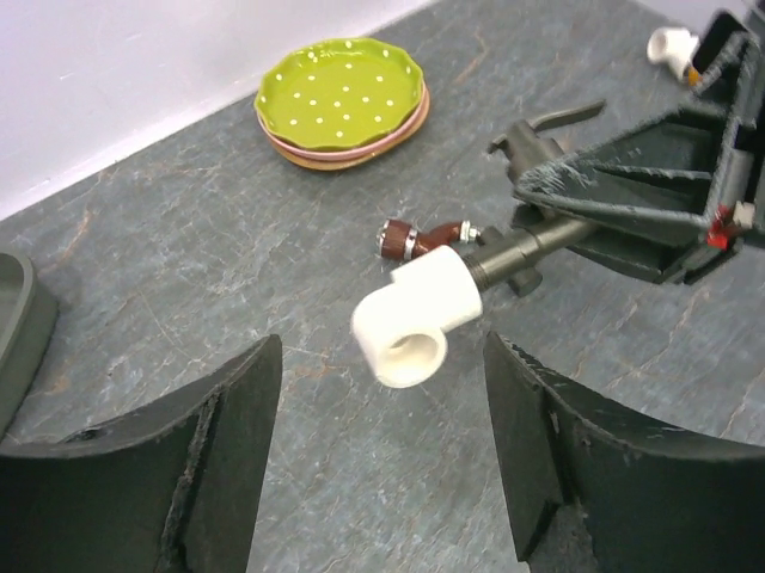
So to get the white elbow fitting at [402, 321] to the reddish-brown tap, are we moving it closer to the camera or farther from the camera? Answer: farther
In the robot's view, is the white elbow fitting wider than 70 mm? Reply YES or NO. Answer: NO
